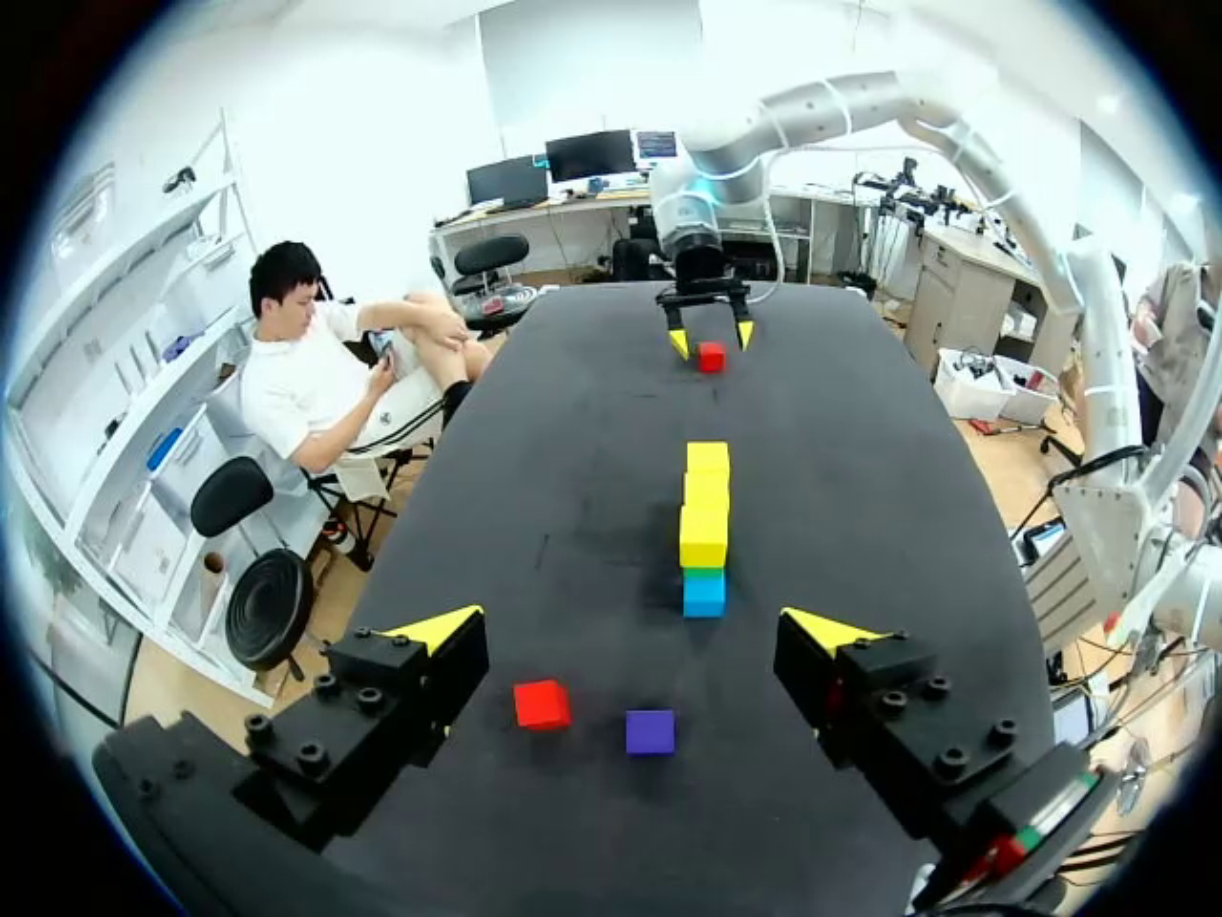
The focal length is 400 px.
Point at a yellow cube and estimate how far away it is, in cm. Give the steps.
Pixel: (701, 524)
Endpoints: (702, 566), (705, 507)
Size in pixels = √((705 − 702)² + (566 − 507)²) = 59 px
Physical size ≈ 3.9 cm
Depth = focal length × physical size / size in pixels = 400 × 3.9 / 59 = 26.4 cm
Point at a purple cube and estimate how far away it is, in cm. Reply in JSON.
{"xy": [652, 726], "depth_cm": 21.8}
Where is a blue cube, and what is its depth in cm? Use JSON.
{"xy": [701, 583], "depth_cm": 28.4}
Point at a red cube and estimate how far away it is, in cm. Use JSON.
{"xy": [541, 702], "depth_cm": 23.5}
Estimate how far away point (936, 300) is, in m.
1.462
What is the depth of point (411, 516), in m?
0.398
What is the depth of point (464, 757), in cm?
22.6
